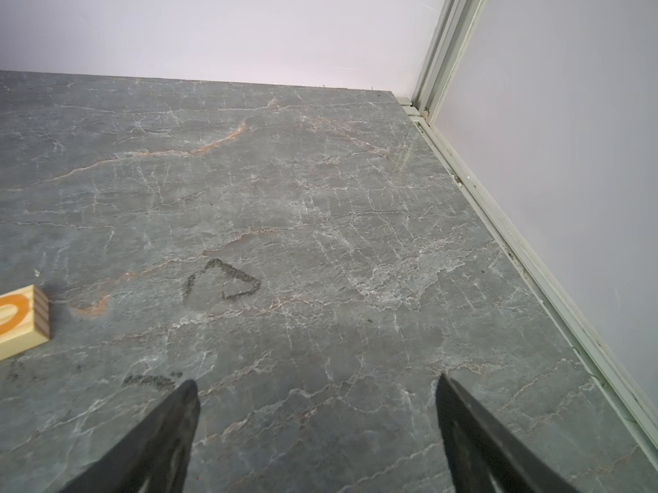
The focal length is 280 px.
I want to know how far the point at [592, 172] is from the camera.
I'd estimate 267 mm.
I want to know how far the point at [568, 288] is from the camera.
I'd estimate 290 mm.
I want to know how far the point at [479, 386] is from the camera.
I'd estimate 173 mm.
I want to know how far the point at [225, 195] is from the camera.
I'd estimate 235 mm.
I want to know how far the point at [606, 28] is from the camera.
I'd estimate 249 mm.
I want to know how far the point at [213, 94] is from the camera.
I'd estimate 337 mm.
